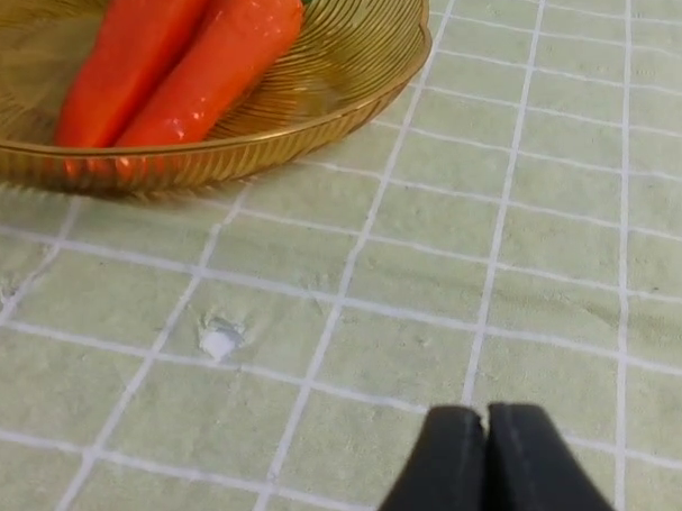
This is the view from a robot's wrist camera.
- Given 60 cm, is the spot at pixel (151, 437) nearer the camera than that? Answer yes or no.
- yes
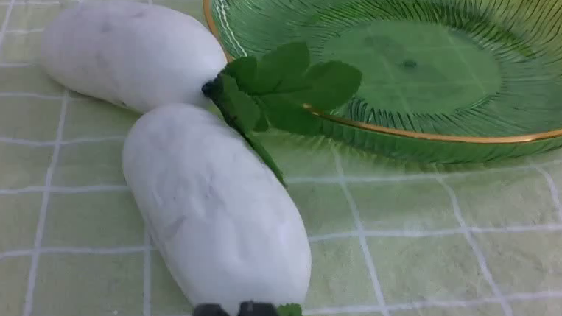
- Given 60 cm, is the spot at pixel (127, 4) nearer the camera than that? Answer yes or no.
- yes
